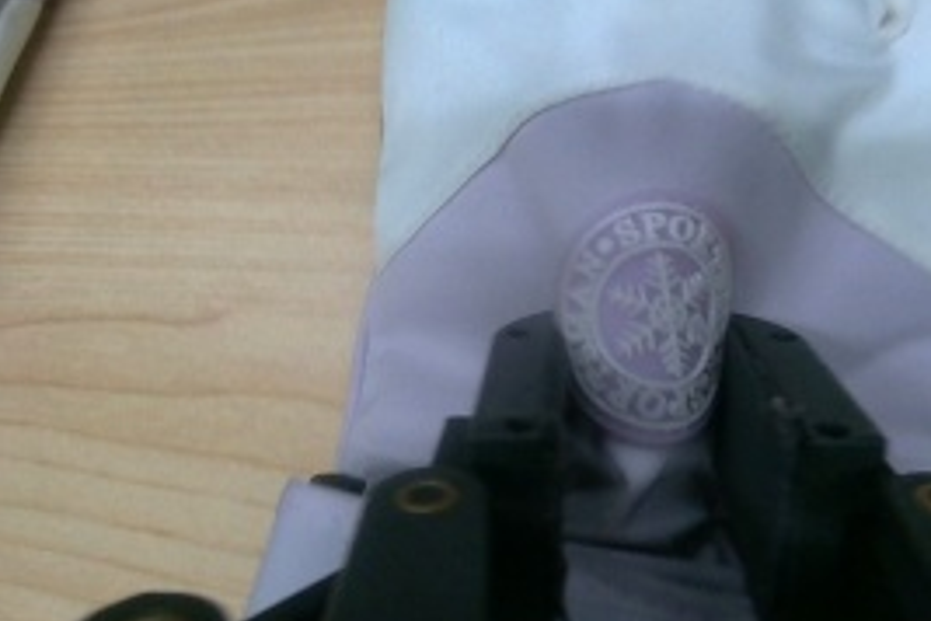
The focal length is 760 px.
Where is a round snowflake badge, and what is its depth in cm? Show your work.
Pixel: (646, 273)
Edge pixels: (622, 434), (661, 203)
Apparent size = sqrt((661 - 622)^2 + (434 - 203)^2) = 234 px
Actual size: about 2.9 cm
Distance from the camera = focal length * actual size / apparent size = 760 * 2.9 / 234 = 9.4 cm
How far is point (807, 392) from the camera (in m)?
0.081
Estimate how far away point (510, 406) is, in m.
0.081
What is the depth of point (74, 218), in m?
0.169
